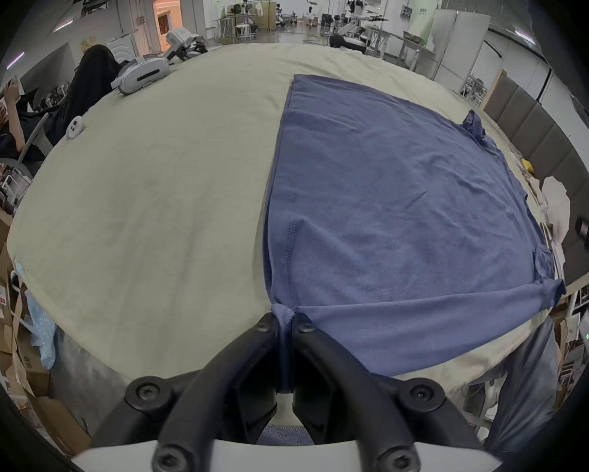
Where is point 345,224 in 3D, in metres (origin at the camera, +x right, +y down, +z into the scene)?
(0.044, -0.010, 0.162)

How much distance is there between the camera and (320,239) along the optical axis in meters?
0.152

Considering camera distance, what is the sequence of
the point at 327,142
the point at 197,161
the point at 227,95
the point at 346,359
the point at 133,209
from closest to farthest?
the point at 346,359 → the point at 133,209 → the point at 197,161 → the point at 327,142 → the point at 227,95

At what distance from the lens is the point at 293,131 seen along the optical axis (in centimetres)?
20.7

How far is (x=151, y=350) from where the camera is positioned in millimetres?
100

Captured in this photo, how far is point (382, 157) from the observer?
0.684ft

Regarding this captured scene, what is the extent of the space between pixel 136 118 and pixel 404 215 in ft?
1.491

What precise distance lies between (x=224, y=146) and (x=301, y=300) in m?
0.174

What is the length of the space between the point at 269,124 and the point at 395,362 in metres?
0.283

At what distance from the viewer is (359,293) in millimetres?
140

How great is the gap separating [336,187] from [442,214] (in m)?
0.135

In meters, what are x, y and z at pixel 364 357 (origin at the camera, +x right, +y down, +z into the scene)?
(0.056, 0.094, 0.123)

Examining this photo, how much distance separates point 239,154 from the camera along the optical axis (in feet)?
0.590

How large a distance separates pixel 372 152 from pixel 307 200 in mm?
119

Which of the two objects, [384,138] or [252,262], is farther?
[384,138]

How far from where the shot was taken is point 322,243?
150mm

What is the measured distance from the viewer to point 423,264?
0.525 ft

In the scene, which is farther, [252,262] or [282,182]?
[282,182]

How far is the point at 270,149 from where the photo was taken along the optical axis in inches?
7.35

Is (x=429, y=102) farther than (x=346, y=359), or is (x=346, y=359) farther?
(x=429, y=102)

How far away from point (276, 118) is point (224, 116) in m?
0.073

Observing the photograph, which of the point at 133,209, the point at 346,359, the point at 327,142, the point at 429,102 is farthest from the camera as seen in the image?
the point at 429,102

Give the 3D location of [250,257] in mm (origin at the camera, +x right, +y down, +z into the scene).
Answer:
(-33, 16, 141)
